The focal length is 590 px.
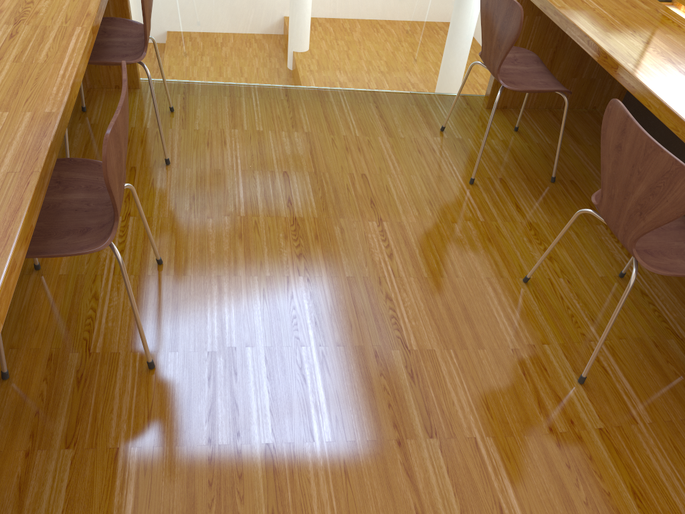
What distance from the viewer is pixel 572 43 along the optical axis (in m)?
2.74

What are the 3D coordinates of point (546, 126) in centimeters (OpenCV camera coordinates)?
(97, -62, 282)

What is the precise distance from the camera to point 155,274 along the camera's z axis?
1851 millimetres

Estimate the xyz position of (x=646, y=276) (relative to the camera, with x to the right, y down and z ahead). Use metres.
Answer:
(1.06, 0.07, 2.08)

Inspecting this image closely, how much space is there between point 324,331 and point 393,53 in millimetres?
1599

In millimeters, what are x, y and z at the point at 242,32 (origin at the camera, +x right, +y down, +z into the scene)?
(-449, -1007, 2662)

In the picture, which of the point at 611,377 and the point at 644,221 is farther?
the point at 611,377

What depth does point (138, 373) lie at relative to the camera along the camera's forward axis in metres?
1.58

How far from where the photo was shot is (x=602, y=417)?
162 cm

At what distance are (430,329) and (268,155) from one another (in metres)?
1.05

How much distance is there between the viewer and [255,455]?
56.6 inches

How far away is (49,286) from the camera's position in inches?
69.8

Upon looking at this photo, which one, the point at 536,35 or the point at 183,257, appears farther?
the point at 536,35

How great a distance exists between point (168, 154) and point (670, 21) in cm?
201

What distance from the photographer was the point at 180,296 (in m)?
1.79

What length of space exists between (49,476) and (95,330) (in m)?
0.43

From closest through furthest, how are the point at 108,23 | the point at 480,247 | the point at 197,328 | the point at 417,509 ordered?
1. the point at 417,509
2. the point at 197,328
3. the point at 480,247
4. the point at 108,23

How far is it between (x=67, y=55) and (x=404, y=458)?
1365 mm

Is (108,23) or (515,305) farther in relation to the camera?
(108,23)

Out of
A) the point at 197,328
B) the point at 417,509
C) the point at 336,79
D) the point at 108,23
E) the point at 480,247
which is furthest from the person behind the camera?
the point at 336,79

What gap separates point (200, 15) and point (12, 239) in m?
1.86

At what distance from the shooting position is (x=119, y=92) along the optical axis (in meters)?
2.66

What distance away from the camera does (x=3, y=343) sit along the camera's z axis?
161 cm
